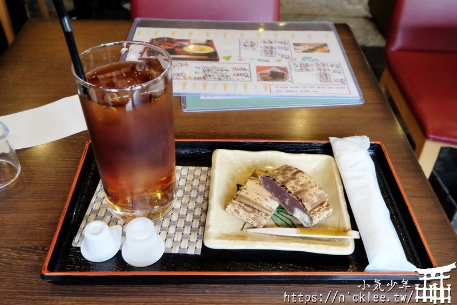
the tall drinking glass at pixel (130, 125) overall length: 15.0 cm
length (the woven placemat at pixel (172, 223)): 11.8 cm
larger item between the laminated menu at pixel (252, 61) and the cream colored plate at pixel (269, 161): the laminated menu
